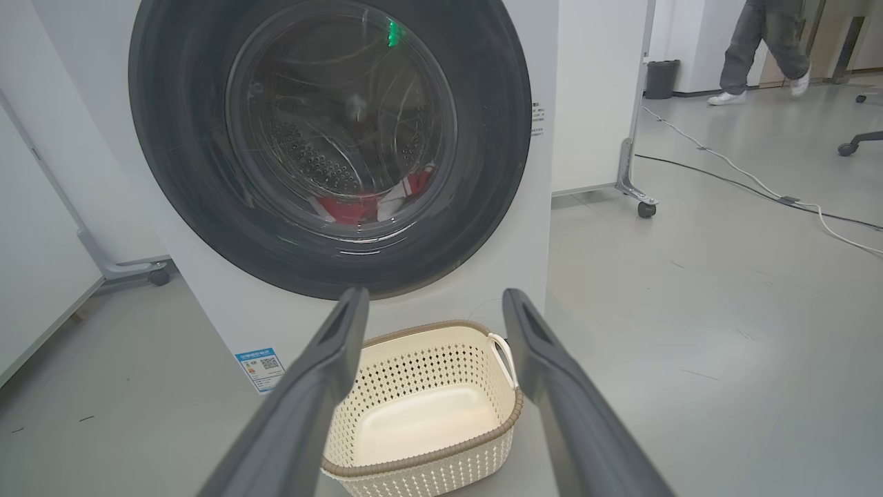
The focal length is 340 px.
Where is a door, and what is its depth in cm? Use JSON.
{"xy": [497, 159], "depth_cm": 44.6}
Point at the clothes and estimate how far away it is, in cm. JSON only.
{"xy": [372, 203], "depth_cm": 54.5}
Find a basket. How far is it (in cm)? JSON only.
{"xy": [420, 462], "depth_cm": 38.3}
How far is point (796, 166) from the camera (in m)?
1.340
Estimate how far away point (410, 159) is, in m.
0.512
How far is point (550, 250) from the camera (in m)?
1.012
